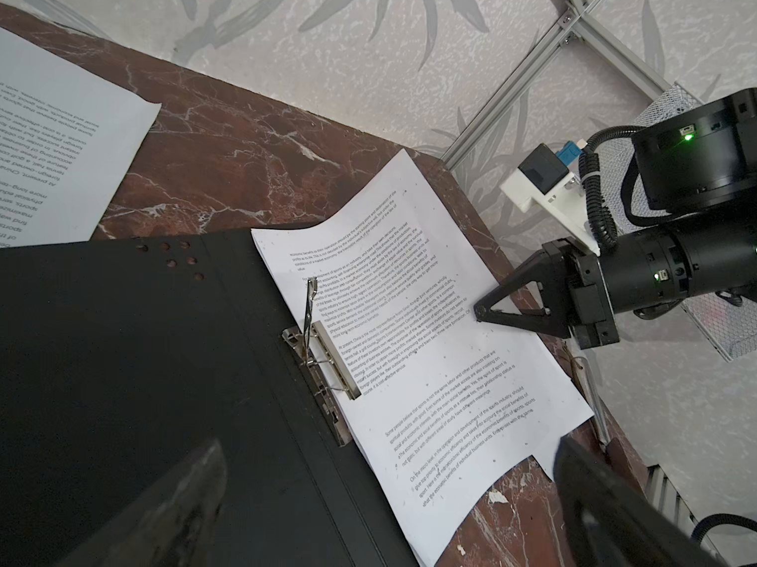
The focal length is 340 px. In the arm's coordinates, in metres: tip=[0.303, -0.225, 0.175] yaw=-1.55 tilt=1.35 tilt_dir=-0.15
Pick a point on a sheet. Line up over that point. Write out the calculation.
Sheet: pixel (468, 400)
Where the gripper would land: (212, 560)
Gap right in the picture ≈ 0.208 m
Gap up in the picture ≈ 0.137 m
Picture right, in the arm's axes = (cos(yaw), sin(yaw)) = (cos(-1.55), sin(-1.55)) = (0.021, -1.000)
Picture up, in the arm's axes = (-sin(yaw), cos(yaw)) = (1.000, 0.021)
Move = gap right × picture right + gap up × picture up = 0.208 × (0.021, -1.000) + 0.137 × (1.000, 0.021) = (0.141, -0.205) m
New position = tip + move = (0.303, -0.225) + (0.141, -0.205) = (0.444, -0.430) m
Length of the move = √(0.141² + (-0.205)²) = 0.249 m
Lined up to begin with (within 0.02 m)? 0.249 ≥ 0.02, so no
